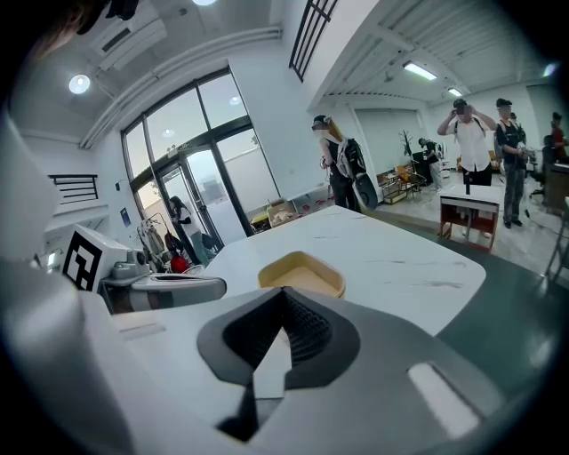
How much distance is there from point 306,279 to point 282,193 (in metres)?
2.575

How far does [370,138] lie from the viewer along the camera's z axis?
2643 mm

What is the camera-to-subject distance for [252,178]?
276.3cm

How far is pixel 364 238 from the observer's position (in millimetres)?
331

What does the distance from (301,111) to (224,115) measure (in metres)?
1.690

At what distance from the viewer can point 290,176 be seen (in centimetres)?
265.4

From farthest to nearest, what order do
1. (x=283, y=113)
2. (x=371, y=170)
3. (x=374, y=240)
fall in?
1. (x=371, y=170)
2. (x=283, y=113)
3. (x=374, y=240)

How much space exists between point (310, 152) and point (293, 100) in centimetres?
123.2

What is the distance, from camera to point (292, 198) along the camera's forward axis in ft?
7.384

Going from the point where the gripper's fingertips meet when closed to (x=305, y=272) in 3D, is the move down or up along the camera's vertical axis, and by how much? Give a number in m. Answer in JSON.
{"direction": "down", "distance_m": 0.055}

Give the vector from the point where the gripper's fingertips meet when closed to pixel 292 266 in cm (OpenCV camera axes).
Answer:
(2.4, 4.7, 20.8)

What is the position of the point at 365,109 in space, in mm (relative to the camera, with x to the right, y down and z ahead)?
(2032, -2885, 2465)

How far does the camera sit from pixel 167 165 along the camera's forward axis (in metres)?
2.387

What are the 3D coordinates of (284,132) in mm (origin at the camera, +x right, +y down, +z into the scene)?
(1, -1869, 2440)

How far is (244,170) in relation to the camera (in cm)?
270.9

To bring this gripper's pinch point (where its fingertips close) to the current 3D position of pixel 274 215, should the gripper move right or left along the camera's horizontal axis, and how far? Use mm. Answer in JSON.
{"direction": "left", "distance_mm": 172}

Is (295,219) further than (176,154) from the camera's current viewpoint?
No

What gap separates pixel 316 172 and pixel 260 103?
76.12 inches

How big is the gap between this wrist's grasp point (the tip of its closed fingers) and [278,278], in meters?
0.212

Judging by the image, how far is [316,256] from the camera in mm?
346

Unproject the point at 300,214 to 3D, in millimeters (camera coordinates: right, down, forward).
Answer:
(242, -157, 2139)

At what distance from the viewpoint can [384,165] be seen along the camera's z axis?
9.275 feet

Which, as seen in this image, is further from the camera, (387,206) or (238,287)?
(387,206)

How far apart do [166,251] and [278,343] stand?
3.824 m

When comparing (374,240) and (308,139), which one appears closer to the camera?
(374,240)

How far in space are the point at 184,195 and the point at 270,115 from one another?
8.426ft

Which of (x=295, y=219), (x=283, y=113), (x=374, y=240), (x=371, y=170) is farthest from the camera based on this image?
(x=371, y=170)
